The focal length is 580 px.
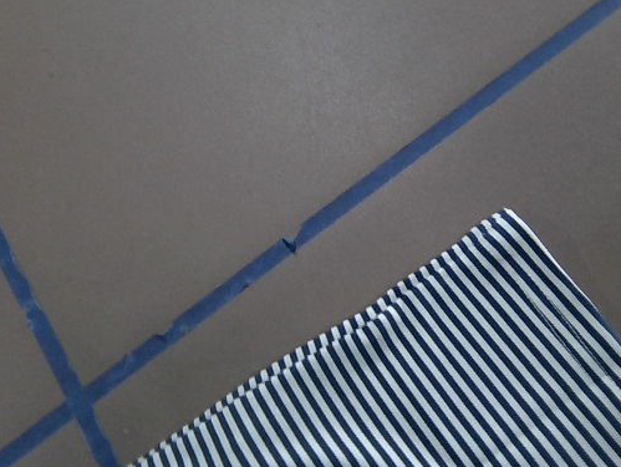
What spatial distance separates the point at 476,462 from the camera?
23.2 centimetres

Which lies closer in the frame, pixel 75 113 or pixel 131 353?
pixel 131 353

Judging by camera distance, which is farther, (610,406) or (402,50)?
(402,50)

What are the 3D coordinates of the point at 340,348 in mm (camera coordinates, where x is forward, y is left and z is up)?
(258, -13, -51)

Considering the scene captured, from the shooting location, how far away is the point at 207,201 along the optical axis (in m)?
0.306

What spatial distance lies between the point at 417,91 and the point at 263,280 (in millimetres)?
128

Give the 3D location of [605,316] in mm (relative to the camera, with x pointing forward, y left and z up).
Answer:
(243, -128, -36)

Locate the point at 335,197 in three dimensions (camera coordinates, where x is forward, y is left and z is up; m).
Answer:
(0.290, -0.013, 0.018)

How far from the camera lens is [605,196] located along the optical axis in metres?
0.261

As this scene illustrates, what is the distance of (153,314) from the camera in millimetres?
291

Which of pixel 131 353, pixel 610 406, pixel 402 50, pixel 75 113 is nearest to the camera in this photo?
pixel 610 406

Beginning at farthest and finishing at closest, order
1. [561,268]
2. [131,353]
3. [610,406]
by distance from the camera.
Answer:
[131,353] > [561,268] > [610,406]

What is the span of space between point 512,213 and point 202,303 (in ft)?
0.508

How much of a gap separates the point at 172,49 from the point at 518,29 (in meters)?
0.199

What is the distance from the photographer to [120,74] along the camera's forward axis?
0.350 metres

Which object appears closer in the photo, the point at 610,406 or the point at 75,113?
the point at 610,406

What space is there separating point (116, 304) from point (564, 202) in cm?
22.5

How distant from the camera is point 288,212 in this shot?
11.55 inches

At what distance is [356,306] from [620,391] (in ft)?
0.382

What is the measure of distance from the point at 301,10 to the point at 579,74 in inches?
6.25

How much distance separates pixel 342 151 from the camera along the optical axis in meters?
0.298

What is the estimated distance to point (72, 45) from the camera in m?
0.366

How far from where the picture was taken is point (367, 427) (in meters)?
0.245
